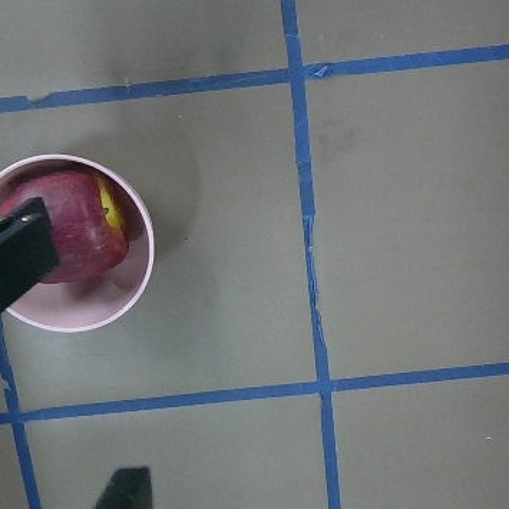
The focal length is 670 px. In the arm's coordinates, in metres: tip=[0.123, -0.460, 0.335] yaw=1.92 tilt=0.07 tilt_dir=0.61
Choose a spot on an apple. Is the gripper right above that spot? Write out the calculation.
Apple: at (79, 195)
Going straight down, the gripper lands at: (313, 243)
Gap right in the image ≈ -0.151 m
Gap up in the image ≈ 0.045 m
Image right, in the arm's axes = (cos(yaw), sin(yaw)) = (cos(1.92), sin(1.92)) = (-0.342, 0.940)
Image up, in the arm's axes = (-sin(yaw), cos(yaw)) = (-0.940, -0.342)
Move = gap right × image right + gap up × image up = -0.151 × (-0.342, 0.940) + 0.045 × (-0.940, -0.342) = (0.009, -0.157) m
Goal = tip + move = (0.123, -0.460) + (0.009, -0.157) = (0.132, -0.617) m
Distance to move = √(0.009² + (-0.157)²) = 0.157 m
Lined up (within 0.02 m)? 0.157 ≥ 0.02, so no
